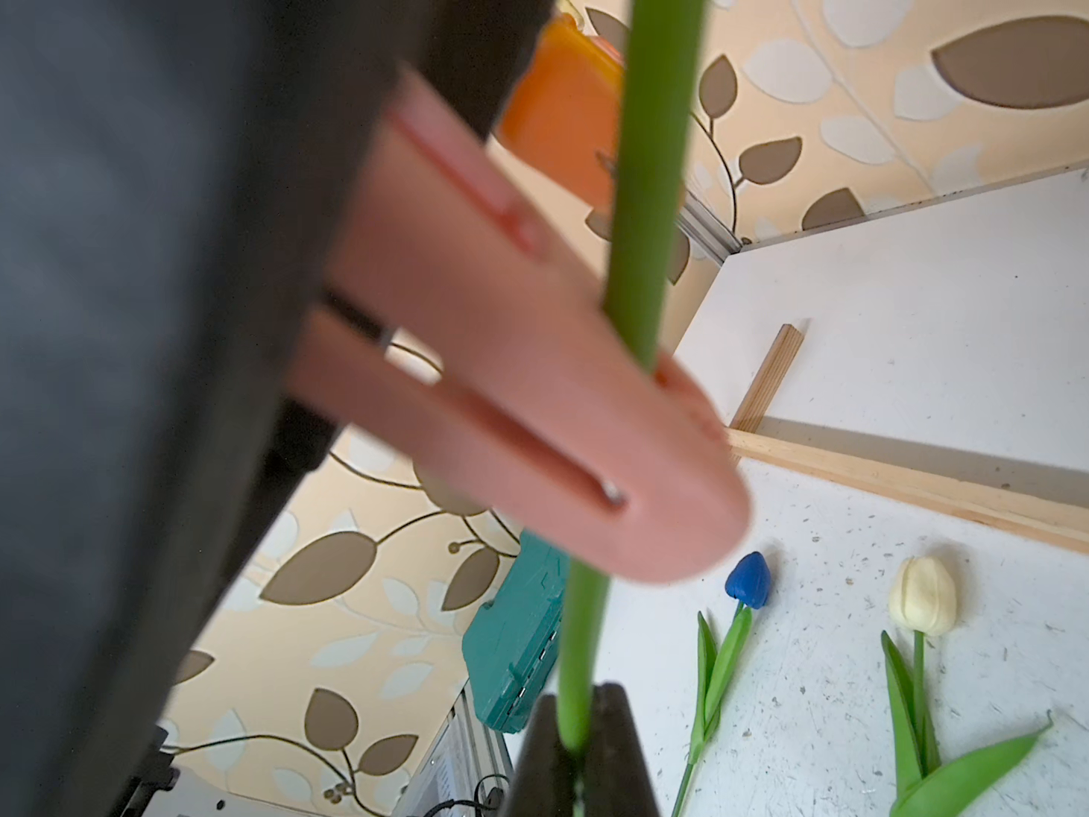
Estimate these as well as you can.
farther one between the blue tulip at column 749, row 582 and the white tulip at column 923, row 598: the blue tulip
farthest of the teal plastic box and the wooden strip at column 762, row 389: the teal plastic box
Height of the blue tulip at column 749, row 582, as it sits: 3.0 cm
